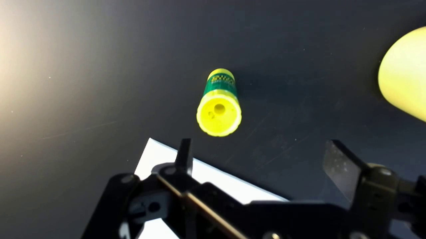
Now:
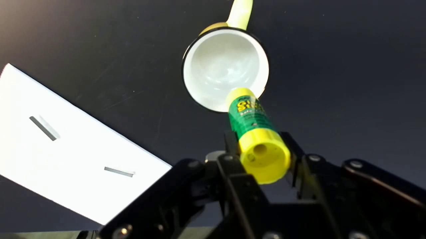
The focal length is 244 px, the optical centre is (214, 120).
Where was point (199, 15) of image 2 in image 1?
[383, 26]
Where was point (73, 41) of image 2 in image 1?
hidden
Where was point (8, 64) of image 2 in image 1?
[149, 139]
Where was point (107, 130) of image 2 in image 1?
[263, 193]
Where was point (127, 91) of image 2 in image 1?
[287, 140]
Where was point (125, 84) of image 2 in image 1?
[285, 132]
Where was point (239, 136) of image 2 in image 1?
moved
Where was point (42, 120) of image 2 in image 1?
hidden
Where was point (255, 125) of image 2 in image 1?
moved
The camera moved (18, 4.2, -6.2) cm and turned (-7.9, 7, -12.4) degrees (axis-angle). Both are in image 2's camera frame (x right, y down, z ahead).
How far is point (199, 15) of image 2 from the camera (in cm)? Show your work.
Same point in image 1: (383, 26)
Lens distortion: small
Without the rotation = (383, 26) rotated by (7.9, -7, 12.4) degrees = (368, 30)
Shift in x = 368 - 199 = 169 px
Pixels from centre = 368 - 214 = 154 px
Depth = (focal length * move right - pixels from centre * move ahead) / shift = (244 * 18 - 154 * (-6.2)) / 169 = (4392 - (-954.8)) / 169 = 5346.8 / 169 = 31.6 cm
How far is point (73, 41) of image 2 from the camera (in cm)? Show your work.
Same point in image 1: hidden, so can't triangulate
Depth by eye ~ 33.2 cm
